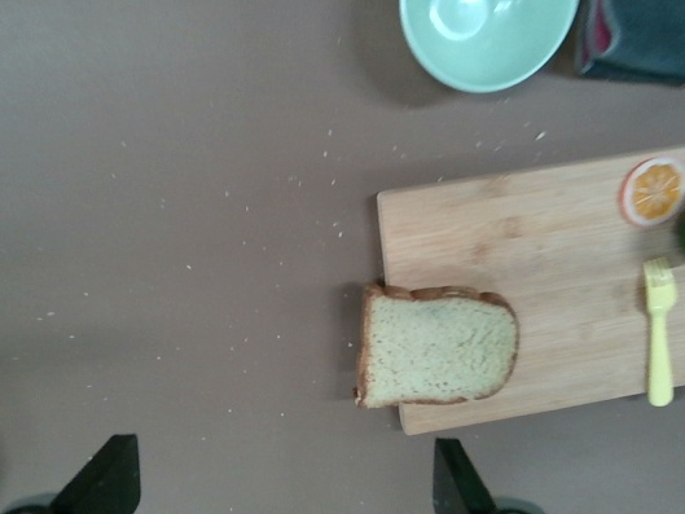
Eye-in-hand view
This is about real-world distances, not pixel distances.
1. I'm wondering how far the spot at <301, 26> is from the spot at <684, 176>.
34.2 cm
2. Under 60 cm from the camera, the spot at <495, 229>? Answer yes or no.
yes
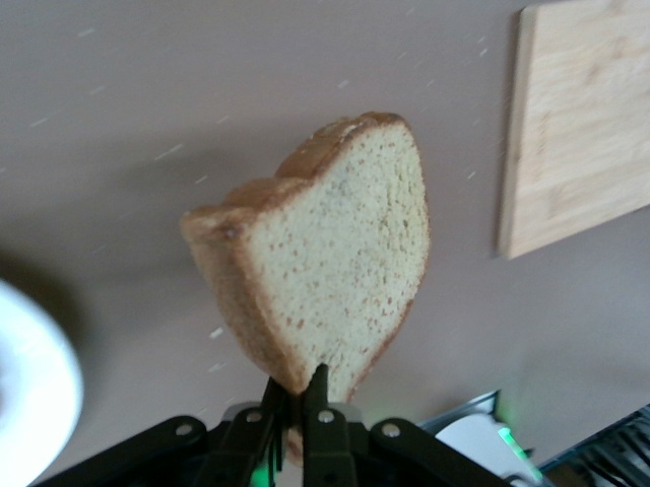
3. I'm wondering how far the spot at <563, 92> is from the spot at <63, 139>.
40.4 cm
4. Under 22 cm from the camera, the spot at <125, 269>? Answer yes or no.
no
